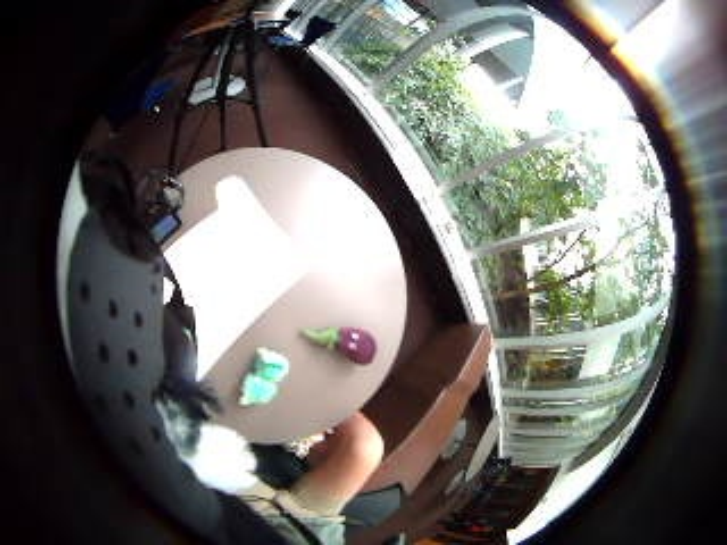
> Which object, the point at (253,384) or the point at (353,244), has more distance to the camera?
the point at (353,244)
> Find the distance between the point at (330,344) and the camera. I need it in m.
around 0.422 m
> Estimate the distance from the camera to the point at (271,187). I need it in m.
around 0.457 m
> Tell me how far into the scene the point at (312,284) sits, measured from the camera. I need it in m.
around 0.471 m
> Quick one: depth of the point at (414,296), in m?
around 1.438 m
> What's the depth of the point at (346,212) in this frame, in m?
around 0.584 m
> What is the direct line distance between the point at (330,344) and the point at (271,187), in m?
around 0.492 m
